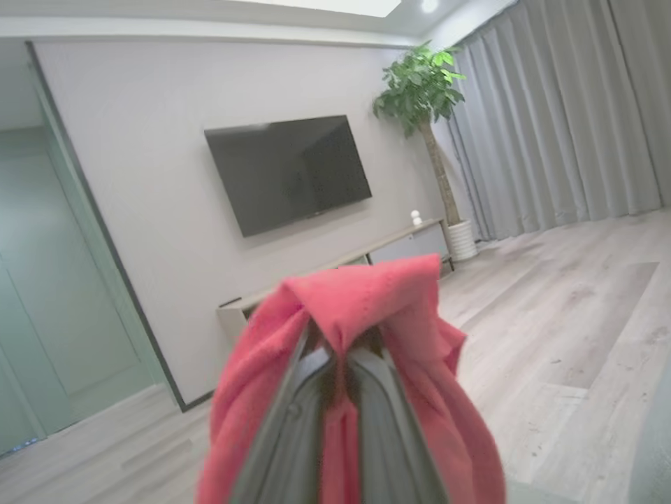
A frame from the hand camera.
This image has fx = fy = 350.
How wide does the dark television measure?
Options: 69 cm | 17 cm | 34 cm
69 cm
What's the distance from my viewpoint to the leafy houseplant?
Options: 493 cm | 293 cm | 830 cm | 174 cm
293 cm
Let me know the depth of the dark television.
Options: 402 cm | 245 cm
245 cm
